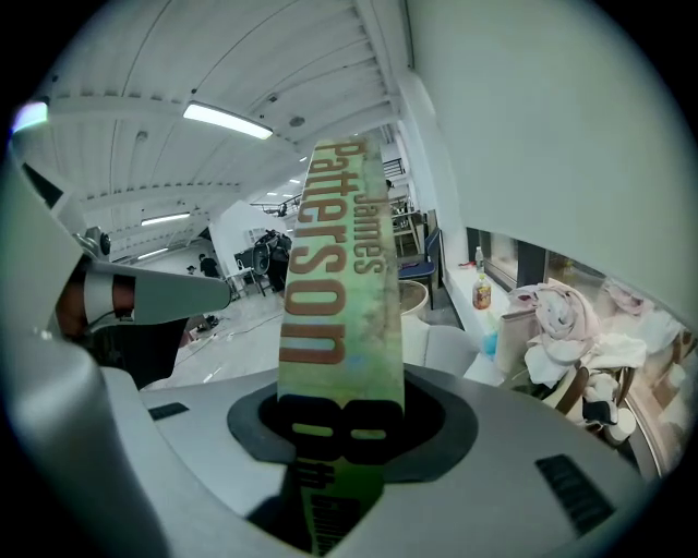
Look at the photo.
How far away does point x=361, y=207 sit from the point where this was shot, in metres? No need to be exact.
0.08 m
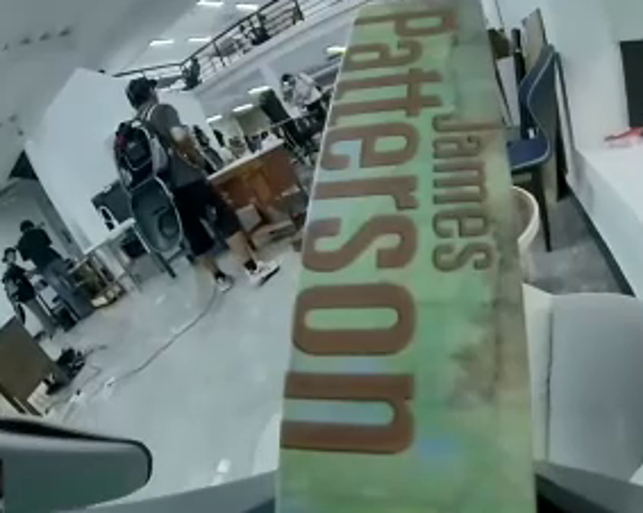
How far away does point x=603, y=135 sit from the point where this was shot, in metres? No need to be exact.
1.03 m
